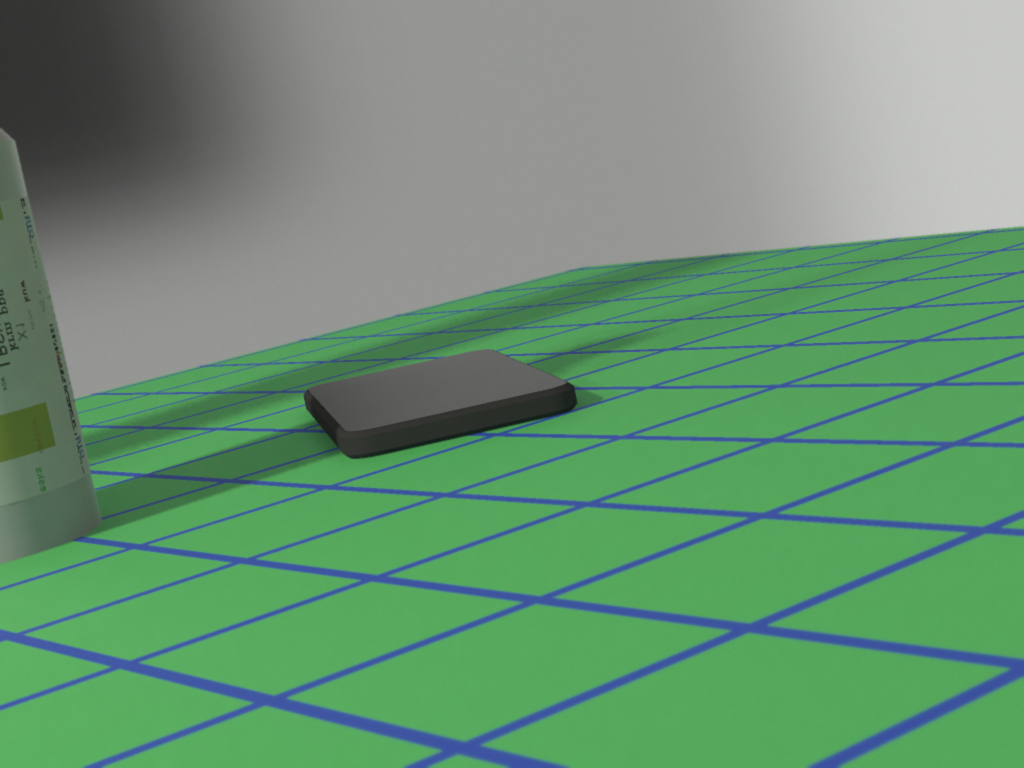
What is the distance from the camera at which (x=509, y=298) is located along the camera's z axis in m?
1.02

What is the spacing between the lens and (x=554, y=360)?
73.1 centimetres

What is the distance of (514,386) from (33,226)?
0.15m

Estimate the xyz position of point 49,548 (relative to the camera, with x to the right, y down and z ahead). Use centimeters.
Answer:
(-12.4, 4.4, 54.1)

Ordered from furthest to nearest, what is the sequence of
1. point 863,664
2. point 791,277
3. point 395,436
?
point 791,277
point 395,436
point 863,664

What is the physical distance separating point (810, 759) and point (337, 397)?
0.43 m

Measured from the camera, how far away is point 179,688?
36.3cm

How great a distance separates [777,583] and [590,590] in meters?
0.04

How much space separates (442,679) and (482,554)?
0.09 metres

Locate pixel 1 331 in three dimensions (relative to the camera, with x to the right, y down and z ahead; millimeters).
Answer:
(-135, -14, 534)

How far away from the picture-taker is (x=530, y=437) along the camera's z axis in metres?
0.57

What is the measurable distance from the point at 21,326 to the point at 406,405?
5.19 inches

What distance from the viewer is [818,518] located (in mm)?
396

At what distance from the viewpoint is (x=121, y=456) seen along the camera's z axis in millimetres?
705

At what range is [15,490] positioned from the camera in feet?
1.75

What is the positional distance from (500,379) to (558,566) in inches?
9.64

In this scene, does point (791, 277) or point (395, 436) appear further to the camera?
point (791, 277)

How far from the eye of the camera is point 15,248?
54.1 centimetres

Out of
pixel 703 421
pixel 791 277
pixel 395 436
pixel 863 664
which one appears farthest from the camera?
pixel 791 277

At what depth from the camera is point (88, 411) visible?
880 mm

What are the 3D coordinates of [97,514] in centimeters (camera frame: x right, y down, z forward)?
(-11.6, 3.7, 56.5)

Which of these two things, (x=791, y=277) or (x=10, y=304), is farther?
(x=791, y=277)
